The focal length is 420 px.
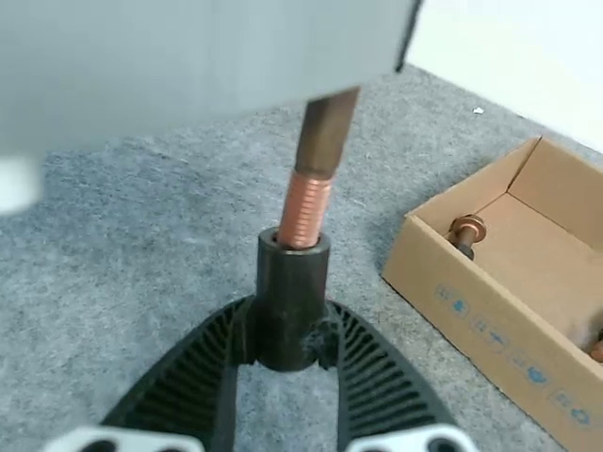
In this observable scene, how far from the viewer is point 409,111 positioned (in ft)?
1.320

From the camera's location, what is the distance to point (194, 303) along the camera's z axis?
224 millimetres

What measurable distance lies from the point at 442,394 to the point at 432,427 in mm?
144

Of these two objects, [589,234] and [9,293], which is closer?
[9,293]

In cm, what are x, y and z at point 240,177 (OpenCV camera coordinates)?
(-5.1, -3.5, 30.0)

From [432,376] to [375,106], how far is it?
0.263 metres

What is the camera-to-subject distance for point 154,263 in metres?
0.238

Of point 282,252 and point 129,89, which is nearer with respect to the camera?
point 129,89

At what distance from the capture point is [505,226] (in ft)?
0.982

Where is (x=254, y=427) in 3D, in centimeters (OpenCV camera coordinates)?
(-2.5, 8.8, 18.6)

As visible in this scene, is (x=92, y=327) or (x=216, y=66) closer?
(x=216, y=66)

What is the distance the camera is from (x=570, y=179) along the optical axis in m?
0.289

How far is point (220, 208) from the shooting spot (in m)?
0.276

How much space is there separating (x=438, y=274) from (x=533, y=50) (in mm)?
299

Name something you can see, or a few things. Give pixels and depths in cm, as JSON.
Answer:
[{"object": "black sleeve", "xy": [293, 282], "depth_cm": 10.2}]

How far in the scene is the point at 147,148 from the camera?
30.9 cm

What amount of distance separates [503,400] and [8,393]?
0.745ft

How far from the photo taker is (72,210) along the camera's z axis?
10.15 inches
